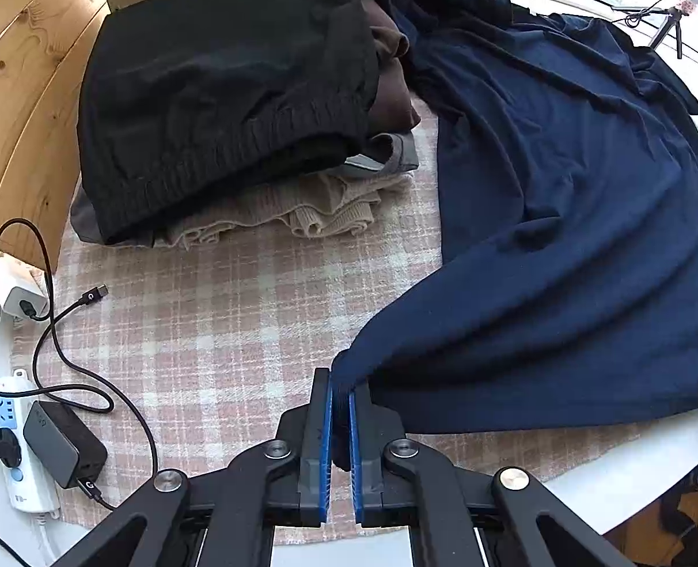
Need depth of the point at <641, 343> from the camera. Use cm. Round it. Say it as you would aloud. Nineteen centimetres
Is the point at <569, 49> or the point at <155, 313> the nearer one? The point at <155, 313>
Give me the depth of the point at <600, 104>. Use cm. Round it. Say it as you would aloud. Twenty-nine centimetres
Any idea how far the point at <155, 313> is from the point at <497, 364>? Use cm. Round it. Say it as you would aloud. Twenty-five centimetres
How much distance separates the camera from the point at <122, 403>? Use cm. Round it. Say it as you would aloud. Twenty-three centimetres
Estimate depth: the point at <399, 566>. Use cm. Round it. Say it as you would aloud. Nineteen centimetres
